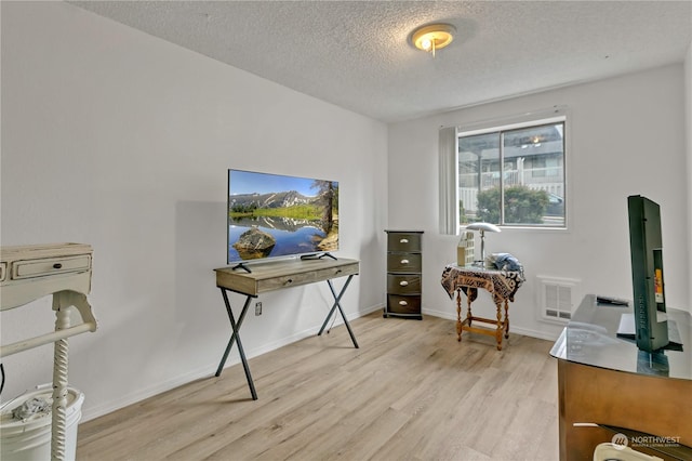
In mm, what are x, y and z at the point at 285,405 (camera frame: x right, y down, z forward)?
(-404, 1176, 2258)

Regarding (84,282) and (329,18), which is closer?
(84,282)

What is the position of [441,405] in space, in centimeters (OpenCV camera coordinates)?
(64, 117, 225)

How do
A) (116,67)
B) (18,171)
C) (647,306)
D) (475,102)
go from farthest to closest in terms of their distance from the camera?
(475,102) > (116,67) > (18,171) > (647,306)

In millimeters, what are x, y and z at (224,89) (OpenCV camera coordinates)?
(-1015, -1177, 2797)

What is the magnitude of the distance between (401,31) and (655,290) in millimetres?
2065

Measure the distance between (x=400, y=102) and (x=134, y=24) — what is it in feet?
8.31

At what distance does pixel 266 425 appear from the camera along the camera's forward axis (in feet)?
6.70

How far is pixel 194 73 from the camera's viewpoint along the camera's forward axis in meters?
2.61

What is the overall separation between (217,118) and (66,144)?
105cm

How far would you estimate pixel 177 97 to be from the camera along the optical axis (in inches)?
99.3

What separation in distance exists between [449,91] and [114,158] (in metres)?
3.01

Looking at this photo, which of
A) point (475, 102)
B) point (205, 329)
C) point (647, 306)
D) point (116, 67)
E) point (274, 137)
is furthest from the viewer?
point (475, 102)

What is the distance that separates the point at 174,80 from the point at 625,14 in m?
3.08

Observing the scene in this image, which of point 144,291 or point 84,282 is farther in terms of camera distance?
point 144,291

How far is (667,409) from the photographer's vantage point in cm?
105

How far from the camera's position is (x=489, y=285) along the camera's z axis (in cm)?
320

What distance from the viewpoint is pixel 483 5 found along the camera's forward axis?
6.65 ft

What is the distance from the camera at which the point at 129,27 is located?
2.27m

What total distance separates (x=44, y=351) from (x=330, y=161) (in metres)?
2.84

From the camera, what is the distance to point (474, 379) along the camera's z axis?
2.61 metres

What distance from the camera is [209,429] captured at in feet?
6.59

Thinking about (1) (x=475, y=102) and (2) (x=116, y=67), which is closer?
(2) (x=116, y=67)
